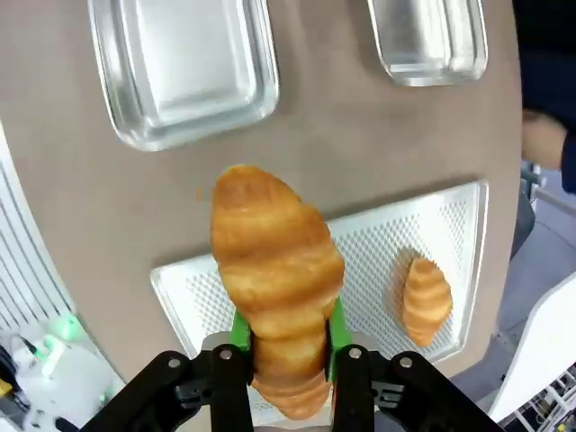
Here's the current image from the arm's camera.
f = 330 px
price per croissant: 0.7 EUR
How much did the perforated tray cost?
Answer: I can't tell its price from the photo.
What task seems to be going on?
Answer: Picking up and moving croissants
I want to know how far the spot at pixel (412, 100) is from the camera. Measure in centimetres. Just the number.
Answer: 30.4
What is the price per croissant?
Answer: 0.7 EUR
What's the extra depth of the spot at pixel (519, 316) beyond the steel container located at (180, 67)? Measure in centimetres. Just the number.
Answer: 167.3
Checking: how far is the spot at pixel (513, 85) from the steel container located at (180, 67)? Measure in centimetres. Just the number.
Answer: 39.0
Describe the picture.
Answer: A gripper with green-lined jaws holds a croissant above a table with metal trays, one of which is perforated and has a smaller croissant on it.
